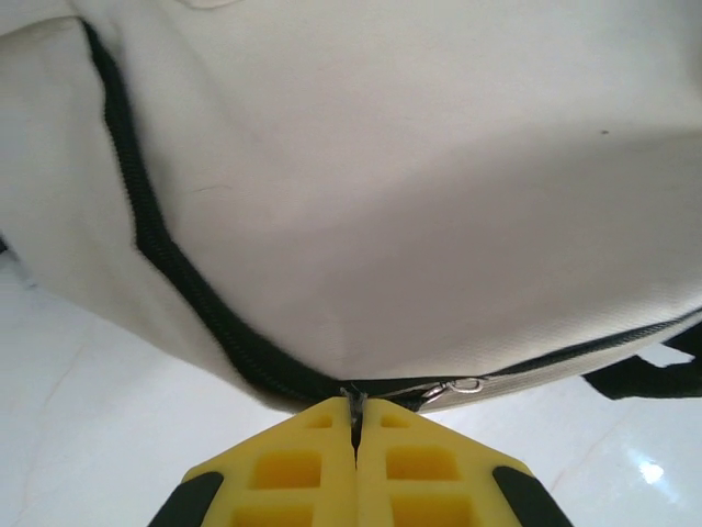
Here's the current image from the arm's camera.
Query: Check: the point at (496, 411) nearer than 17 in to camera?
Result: Yes
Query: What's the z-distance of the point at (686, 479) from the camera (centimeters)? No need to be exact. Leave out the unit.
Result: 20
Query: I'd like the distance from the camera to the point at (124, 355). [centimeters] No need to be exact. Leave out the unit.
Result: 16
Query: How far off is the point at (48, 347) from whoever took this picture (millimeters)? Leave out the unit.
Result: 155
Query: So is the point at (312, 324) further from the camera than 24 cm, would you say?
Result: No
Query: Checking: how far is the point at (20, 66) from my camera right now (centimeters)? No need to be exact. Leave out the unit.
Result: 14
